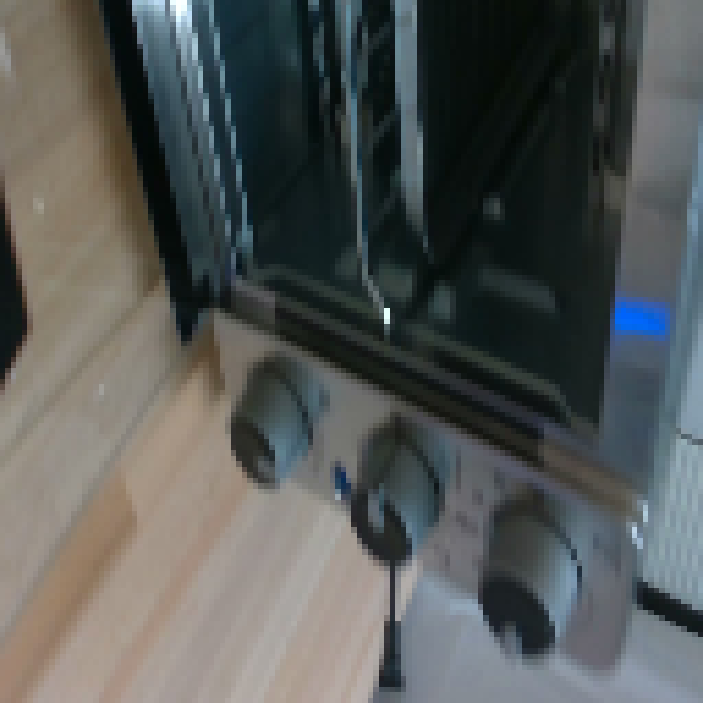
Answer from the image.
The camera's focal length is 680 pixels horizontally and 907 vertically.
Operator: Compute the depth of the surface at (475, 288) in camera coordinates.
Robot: 28.7 cm
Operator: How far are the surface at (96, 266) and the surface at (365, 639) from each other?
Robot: 40.4 cm
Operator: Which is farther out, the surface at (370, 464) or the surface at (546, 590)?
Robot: the surface at (370, 464)
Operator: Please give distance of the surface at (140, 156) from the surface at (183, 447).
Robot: 11.9 cm
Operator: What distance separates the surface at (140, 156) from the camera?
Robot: 27.6 cm
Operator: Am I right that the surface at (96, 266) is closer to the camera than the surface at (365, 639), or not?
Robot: yes
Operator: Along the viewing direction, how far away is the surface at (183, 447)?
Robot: 34.7 cm
